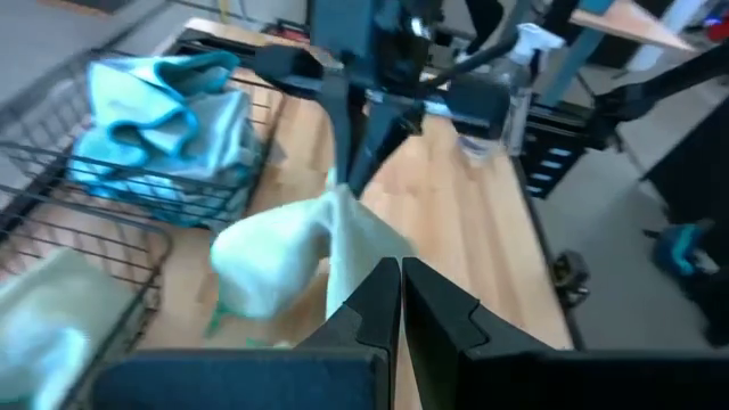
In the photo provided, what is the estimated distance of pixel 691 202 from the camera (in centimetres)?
212.7

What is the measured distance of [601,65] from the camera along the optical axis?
379.1 centimetres

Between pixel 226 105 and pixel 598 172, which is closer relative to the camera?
pixel 226 105

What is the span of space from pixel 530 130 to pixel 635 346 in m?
1.389

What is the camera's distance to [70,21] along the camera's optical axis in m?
2.349

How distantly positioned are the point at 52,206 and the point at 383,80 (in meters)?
0.480

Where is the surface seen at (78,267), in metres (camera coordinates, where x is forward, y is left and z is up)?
(0.320, 0.255, -0.051)

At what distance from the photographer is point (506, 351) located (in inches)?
2.22

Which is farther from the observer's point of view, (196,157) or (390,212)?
(390,212)

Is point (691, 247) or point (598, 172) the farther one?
point (598, 172)

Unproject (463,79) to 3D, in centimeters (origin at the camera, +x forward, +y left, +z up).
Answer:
(23.3, -6.0, 8.2)

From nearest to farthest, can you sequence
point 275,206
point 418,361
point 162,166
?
point 418,361 → point 162,166 → point 275,206

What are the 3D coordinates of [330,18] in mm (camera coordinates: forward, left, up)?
(218, 22, 113)

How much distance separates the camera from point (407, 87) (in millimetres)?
253

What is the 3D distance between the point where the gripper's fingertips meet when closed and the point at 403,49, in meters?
0.186

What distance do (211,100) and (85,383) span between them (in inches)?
13.43

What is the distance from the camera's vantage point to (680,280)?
1.970 meters

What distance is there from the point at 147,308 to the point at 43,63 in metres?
2.404

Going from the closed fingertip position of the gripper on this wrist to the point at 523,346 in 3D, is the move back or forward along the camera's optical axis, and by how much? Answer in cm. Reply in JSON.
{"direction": "back", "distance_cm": 5.1}

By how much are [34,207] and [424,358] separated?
0.576m

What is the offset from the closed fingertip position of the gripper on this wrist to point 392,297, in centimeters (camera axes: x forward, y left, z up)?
(-3.3, 0.5, 0.0)

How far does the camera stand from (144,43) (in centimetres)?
236.3

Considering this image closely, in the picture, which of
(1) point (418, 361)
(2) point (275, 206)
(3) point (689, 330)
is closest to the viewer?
(1) point (418, 361)

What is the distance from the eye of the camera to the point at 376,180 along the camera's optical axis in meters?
0.647

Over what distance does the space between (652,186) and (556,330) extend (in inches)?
102.17

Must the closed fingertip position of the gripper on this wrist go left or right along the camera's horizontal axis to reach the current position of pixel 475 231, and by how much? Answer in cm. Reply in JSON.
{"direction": "right", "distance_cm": 17.0}

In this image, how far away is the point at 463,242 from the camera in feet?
1.944
